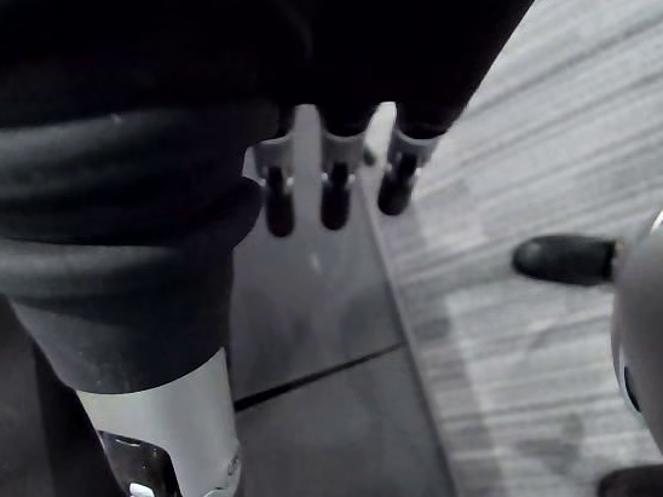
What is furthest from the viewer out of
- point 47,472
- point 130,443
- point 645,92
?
point 645,92

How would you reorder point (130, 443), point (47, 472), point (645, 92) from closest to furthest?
point (130, 443) < point (47, 472) < point (645, 92)

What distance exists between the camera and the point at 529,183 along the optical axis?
58.4cm

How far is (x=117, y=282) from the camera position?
5.1 centimetres

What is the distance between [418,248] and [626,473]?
43.4 cm

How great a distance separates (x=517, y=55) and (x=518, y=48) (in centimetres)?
1.0

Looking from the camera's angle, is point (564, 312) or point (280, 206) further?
point (564, 312)

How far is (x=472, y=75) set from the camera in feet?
0.290

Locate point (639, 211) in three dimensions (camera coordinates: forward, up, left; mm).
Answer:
(512, 51, -424)

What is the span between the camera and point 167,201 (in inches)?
2.02

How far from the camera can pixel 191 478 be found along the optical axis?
7.0 cm

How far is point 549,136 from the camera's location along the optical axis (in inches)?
22.72

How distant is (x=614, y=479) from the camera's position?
0.489 m

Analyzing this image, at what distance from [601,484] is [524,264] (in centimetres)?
32.5

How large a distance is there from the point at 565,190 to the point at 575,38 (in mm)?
232

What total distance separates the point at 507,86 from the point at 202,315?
69.1 cm

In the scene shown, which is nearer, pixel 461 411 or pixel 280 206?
pixel 280 206

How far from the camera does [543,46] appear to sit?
0.596m

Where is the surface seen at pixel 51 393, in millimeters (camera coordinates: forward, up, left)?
(112, -46, 90)

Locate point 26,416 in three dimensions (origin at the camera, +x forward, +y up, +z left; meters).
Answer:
(0.105, -0.051, 0.092)

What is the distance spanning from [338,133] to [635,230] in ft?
1.900

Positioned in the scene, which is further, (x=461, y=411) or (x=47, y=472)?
(x=461, y=411)

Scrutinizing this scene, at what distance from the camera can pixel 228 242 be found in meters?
0.062
